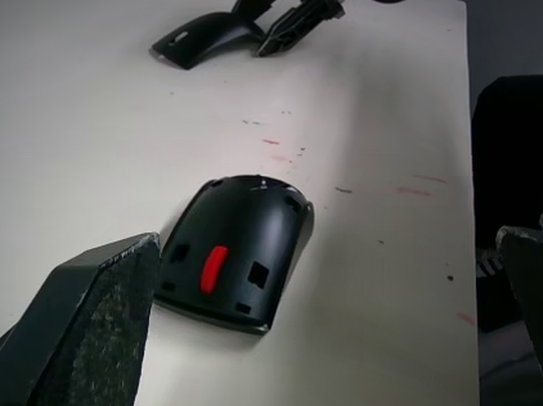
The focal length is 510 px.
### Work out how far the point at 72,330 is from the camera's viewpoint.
6.4cm

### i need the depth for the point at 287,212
24.4cm

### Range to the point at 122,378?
8.1cm

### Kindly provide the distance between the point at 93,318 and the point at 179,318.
15.2cm

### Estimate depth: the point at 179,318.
21.8cm

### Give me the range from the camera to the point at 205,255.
22.1cm

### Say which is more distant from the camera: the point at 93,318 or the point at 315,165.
The point at 315,165

